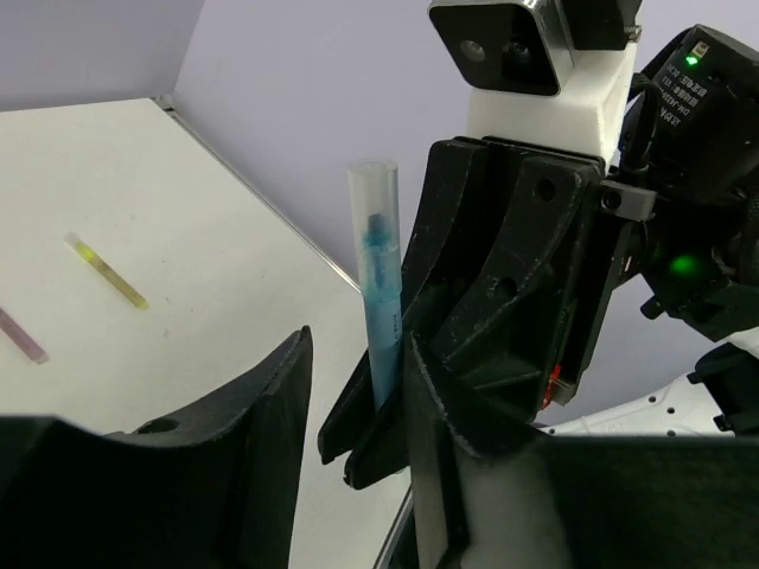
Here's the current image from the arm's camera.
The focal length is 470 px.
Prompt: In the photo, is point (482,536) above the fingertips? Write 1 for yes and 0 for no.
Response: 0

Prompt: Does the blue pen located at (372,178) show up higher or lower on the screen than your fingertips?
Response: Higher

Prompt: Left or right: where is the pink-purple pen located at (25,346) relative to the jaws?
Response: Left

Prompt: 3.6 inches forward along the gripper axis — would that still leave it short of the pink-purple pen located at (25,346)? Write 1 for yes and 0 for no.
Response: 1

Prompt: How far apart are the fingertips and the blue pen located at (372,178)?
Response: About 2.2 inches

